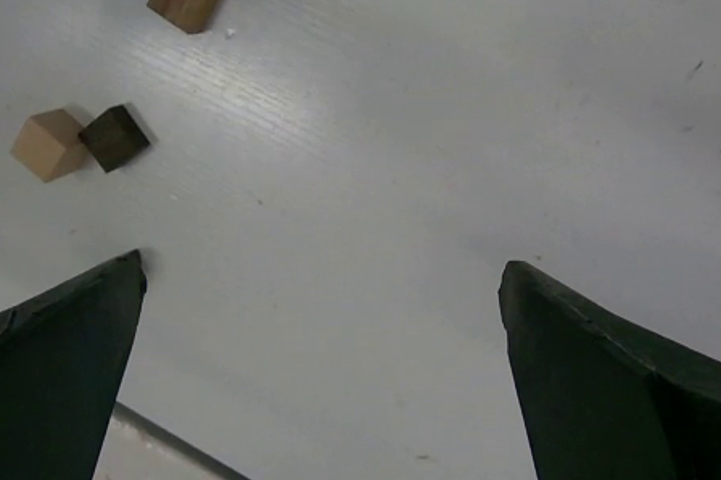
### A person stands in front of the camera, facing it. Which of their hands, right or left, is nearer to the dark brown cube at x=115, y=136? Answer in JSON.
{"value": "right"}

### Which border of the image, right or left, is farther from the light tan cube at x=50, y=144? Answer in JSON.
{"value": "right"}

